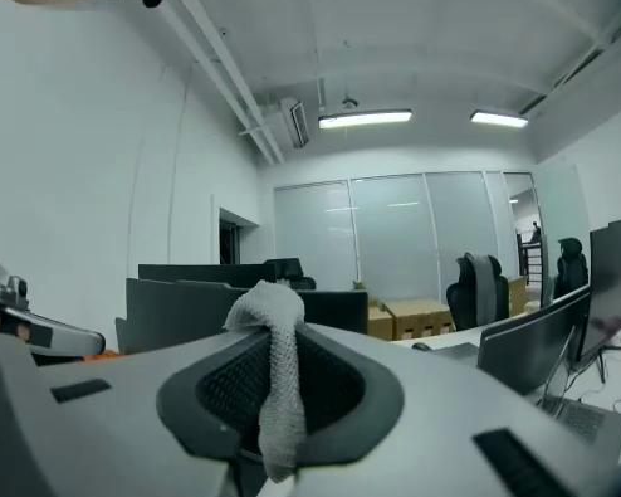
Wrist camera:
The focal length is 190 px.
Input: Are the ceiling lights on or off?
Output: Switched on
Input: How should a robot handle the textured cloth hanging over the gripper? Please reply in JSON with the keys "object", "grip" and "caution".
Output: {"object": "textured cloth", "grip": "pinch a fold of the fabric gently between the fingers", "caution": "move slowly so the loose end doesn't snag on anything"}
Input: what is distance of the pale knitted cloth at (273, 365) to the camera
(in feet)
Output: about 0.3ft
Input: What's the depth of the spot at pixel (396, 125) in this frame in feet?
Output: about 9.1ft
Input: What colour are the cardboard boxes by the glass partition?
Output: The cardboard boxes are brown.
